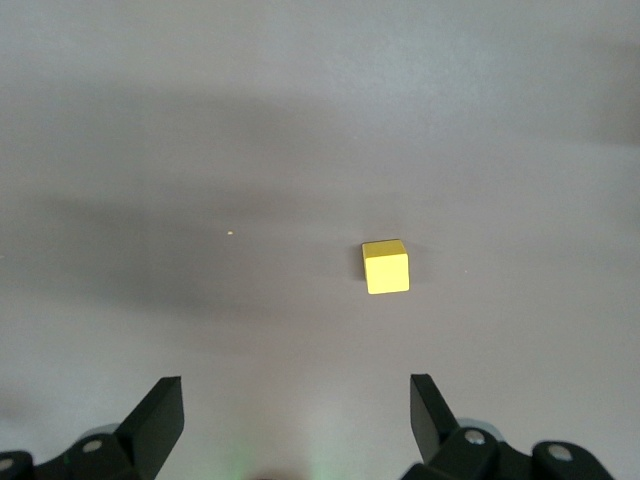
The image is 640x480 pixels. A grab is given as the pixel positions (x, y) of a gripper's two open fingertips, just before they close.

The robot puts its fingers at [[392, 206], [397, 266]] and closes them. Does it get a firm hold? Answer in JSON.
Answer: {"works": false, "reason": "finger_hits_object"}

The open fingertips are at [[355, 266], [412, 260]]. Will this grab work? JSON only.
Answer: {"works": true}

